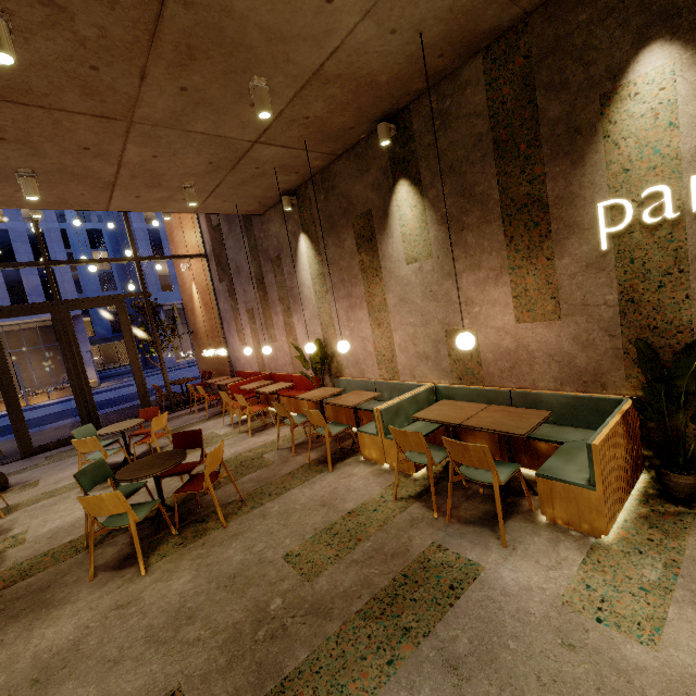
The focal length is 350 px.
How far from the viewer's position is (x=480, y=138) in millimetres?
3980

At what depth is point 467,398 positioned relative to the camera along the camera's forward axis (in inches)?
187

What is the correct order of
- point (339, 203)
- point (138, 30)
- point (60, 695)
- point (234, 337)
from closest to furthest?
1. point (60, 695)
2. point (138, 30)
3. point (339, 203)
4. point (234, 337)

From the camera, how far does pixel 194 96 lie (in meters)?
3.64

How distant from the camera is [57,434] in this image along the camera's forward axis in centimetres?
1047

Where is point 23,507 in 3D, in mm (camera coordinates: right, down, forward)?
(-5120, 2513, 5488)

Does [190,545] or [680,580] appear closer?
[680,580]

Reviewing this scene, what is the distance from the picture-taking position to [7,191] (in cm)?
489

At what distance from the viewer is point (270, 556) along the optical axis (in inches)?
129

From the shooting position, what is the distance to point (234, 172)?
5602 mm

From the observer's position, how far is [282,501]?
13.8ft

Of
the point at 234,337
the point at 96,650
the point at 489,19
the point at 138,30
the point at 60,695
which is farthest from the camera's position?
the point at 234,337

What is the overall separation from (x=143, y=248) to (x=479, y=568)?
35952 mm

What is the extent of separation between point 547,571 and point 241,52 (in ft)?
16.5

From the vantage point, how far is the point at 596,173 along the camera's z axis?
3.25m

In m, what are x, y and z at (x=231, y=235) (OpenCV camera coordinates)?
(-3.20, -3.08, 9.53)

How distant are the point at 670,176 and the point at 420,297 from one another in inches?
111

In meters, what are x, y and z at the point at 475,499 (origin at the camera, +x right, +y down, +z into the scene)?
(1.30, 1.55, 3.55)

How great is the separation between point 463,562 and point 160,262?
36.4 metres

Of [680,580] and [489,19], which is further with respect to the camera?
[489,19]

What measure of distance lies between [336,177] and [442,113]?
212 cm

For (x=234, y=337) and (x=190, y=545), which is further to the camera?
(x=234, y=337)

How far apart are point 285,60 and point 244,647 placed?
495 centimetres
